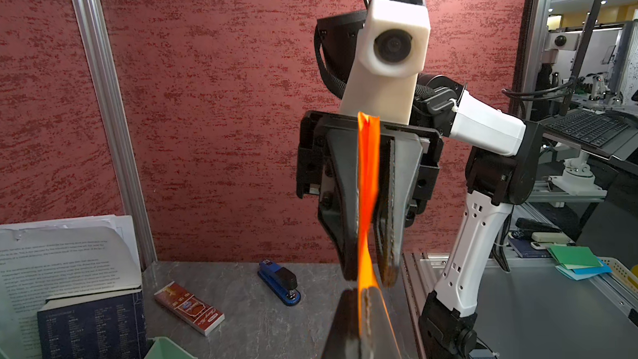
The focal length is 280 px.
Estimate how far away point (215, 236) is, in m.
0.812
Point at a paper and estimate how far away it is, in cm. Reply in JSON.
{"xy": [60, 263], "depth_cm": 44.2}
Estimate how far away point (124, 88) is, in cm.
69.1
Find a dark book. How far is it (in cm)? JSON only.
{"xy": [93, 338], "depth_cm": 44.6}
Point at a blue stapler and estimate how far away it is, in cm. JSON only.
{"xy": [281, 281], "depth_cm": 68.1}
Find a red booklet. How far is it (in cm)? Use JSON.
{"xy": [201, 315], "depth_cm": 62.4}
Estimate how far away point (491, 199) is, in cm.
45.6
